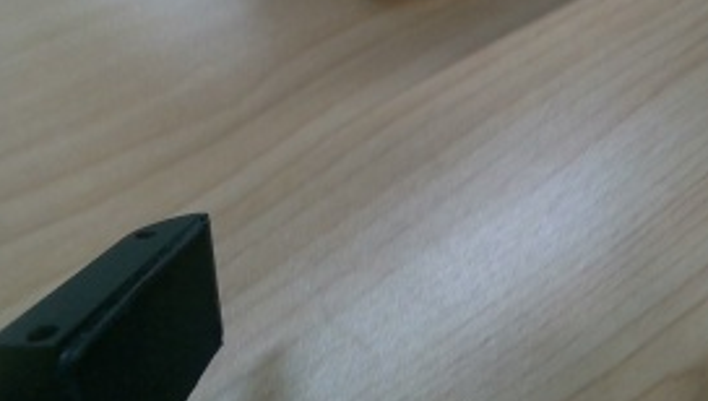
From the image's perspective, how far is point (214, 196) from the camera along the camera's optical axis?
146mm

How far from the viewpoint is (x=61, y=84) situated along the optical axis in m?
0.171

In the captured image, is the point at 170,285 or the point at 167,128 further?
the point at 167,128

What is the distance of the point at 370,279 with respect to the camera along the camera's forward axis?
0.130m

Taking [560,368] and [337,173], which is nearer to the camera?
[560,368]

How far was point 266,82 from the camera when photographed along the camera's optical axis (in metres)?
0.165

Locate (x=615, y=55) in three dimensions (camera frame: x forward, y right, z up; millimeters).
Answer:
(159, 77, 43)

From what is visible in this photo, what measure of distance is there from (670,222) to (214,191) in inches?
4.44

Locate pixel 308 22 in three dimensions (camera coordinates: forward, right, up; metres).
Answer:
(0.176, -0.013, 0.055)

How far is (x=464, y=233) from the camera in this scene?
0.438ft

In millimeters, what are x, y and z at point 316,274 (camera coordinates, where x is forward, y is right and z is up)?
(132, -8, -17)

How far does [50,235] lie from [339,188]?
0.228 ft

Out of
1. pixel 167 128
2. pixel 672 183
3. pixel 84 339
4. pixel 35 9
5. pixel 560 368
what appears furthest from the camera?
pixel 35 9

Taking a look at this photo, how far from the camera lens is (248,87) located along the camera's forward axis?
0.164m

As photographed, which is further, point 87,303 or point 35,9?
point 35,9

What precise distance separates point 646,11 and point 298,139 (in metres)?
0.116

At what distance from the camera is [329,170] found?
5.77 inches

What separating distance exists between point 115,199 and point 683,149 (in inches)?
5.76

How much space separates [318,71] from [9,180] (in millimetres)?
84

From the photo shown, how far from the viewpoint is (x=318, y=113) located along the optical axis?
0.515 feet

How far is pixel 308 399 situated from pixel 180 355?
40mm

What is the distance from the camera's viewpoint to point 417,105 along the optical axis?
155 millimetres

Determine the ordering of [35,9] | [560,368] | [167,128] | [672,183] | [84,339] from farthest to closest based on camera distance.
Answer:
[35,9] > [167,128] > [672,183] > [560,368] > [84,339]
